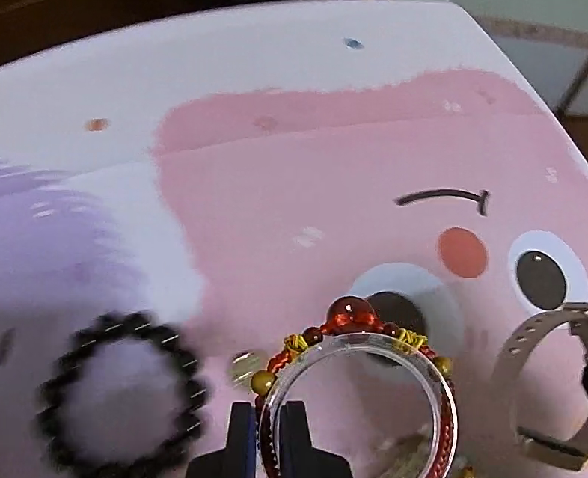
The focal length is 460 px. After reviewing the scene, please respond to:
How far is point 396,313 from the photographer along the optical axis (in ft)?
0.814

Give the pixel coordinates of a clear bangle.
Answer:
(357, 352)

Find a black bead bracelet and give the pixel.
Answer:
[121,401]

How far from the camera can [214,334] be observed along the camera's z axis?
232 mm

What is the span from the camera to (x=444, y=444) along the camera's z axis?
11.8 centimetres

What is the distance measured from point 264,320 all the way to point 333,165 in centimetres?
11.4

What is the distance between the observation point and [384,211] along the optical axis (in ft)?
0.923

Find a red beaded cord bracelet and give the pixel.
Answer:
(346, 311)

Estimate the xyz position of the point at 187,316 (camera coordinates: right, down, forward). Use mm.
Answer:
(-56, 40, 236)

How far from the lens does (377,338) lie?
127mm

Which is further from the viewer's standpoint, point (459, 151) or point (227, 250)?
point (459, 151)

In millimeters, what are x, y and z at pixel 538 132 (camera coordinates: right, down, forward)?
(204, -94, 341)

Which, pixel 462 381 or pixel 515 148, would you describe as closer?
pixel 462 381

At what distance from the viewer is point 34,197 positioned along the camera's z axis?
0.265 meters

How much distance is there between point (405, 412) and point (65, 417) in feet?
0.573

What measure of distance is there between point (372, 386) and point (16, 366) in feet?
0.634

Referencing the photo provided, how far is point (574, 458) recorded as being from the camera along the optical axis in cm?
16.5

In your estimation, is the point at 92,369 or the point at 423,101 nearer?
the point at 92,369

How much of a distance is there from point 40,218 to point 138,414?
140 millimetres

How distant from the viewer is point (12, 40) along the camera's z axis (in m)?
1.253
